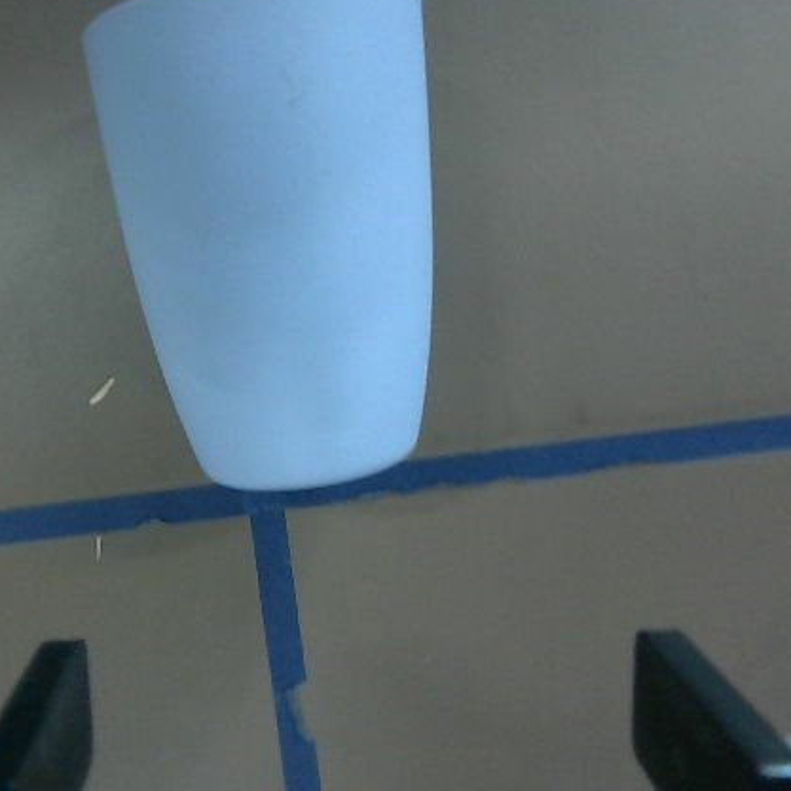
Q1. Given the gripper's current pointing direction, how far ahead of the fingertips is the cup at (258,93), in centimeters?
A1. 2.1 cm

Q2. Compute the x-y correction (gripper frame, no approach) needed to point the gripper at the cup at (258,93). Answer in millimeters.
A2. Left 18 mm, then up 104 mm

